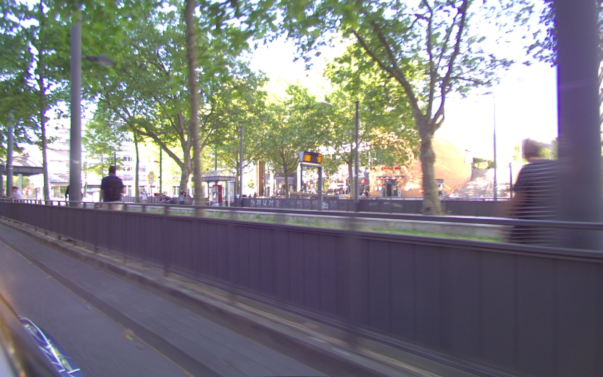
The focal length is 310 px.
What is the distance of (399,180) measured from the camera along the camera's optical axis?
184ft

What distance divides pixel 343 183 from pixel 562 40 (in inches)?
2585

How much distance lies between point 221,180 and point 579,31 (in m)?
25.1

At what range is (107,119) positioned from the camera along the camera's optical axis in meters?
34.3

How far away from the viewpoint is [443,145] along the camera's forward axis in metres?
57.1

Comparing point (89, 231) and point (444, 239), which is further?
point (444, 239)

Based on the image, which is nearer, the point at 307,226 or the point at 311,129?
the point at 307,226

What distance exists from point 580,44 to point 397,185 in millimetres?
57081

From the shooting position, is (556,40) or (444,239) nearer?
(556,40)

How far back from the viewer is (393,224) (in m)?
12.1

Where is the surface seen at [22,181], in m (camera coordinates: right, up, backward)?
(-14.35, 0.32, -16.42)

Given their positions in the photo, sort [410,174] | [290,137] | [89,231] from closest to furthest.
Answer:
[89,231]
[290,137]
[410,174]

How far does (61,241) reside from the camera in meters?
7.89

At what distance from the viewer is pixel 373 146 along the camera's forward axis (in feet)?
120

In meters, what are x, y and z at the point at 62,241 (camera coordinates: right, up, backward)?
(-5.73, -1.29, -7.66)

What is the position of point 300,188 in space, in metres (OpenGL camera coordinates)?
(0.79, -0.36, -78.13)

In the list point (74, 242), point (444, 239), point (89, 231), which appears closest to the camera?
point (89, 231)

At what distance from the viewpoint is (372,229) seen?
465 inches

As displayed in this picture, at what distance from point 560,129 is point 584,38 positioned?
45 centimetres

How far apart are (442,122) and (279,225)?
9099 millimetres

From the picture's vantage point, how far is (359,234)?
998cm

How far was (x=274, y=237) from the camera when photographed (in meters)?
9.82

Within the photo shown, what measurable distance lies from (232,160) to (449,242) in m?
46.4
